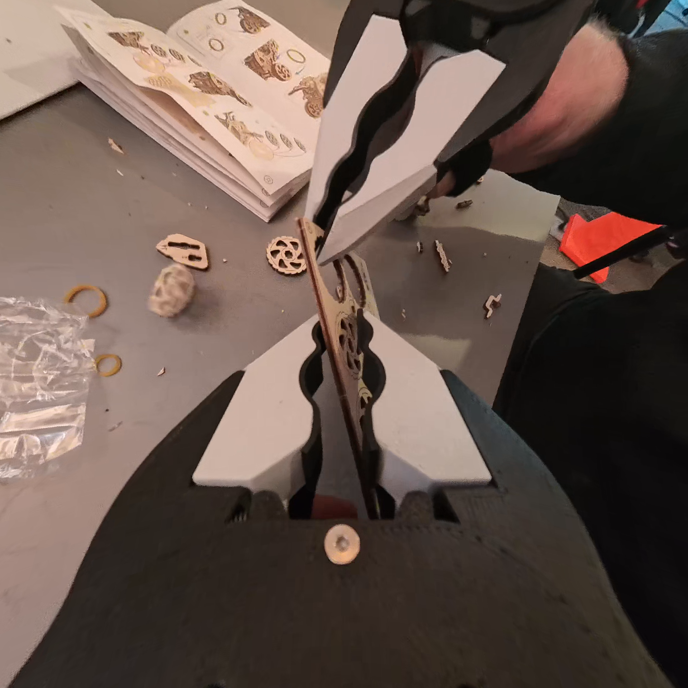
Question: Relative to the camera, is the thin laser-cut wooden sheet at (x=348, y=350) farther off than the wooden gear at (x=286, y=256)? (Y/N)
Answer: N

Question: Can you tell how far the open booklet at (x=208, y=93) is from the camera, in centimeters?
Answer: Roughly 20.8 centimeters from the viewpoint.

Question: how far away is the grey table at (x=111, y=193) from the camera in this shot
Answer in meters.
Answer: About 0.191 meters from the camera.

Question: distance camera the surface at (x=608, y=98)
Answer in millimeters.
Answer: About 163 millimeters from the camera.

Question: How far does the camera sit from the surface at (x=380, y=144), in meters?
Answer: I'd estimate 0.148 meters.

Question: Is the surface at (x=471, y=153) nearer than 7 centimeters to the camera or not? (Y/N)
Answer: N

